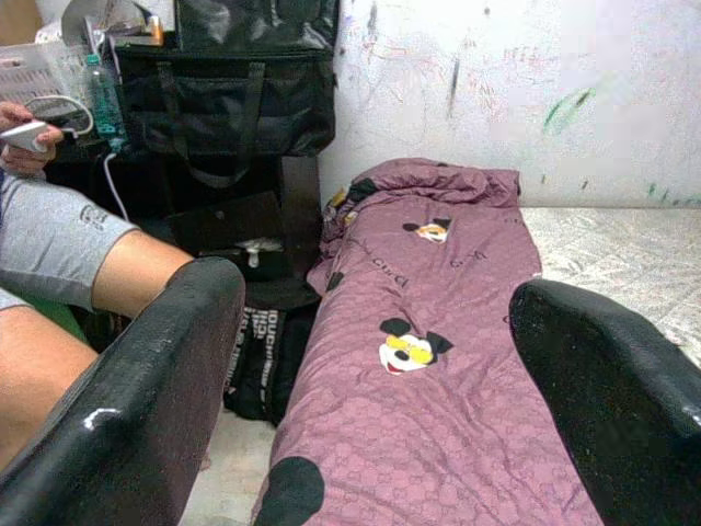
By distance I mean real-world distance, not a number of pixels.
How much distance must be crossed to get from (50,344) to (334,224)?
91.2 centimetres

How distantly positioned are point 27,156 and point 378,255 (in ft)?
2.18

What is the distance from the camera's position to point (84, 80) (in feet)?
3.69

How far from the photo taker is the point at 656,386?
0.197ft

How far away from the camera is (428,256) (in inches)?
39.63

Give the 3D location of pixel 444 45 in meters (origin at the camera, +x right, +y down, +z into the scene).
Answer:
(0.246, -0.588, 1.210)

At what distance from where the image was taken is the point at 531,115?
1.26m

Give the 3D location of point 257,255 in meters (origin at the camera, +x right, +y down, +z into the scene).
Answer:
(-0.243, -0.016, 1.140)

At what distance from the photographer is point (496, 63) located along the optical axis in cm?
121.6

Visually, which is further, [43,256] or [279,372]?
[279,372]

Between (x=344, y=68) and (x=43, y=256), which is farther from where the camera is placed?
(x=344, y=68)

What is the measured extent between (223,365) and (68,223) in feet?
2.59

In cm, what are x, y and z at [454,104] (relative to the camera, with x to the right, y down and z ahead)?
(28.6, -44.8, 126.9)

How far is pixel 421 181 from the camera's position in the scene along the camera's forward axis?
1.29m

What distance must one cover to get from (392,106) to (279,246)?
1.731 ft

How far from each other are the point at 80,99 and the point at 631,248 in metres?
1.43

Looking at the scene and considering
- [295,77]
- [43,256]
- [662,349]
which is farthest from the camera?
[295,77]

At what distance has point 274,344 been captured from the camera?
43.34 inches

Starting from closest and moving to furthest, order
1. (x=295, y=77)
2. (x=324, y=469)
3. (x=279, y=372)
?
(x=324, y=469) < (x=295, y=77) < (x=279, y=372)

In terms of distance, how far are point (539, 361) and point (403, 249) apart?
0.95m

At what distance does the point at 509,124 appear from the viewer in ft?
4.19

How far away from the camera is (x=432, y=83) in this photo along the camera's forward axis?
1252 millimetres

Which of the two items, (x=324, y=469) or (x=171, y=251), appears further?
(x=171, y=251)
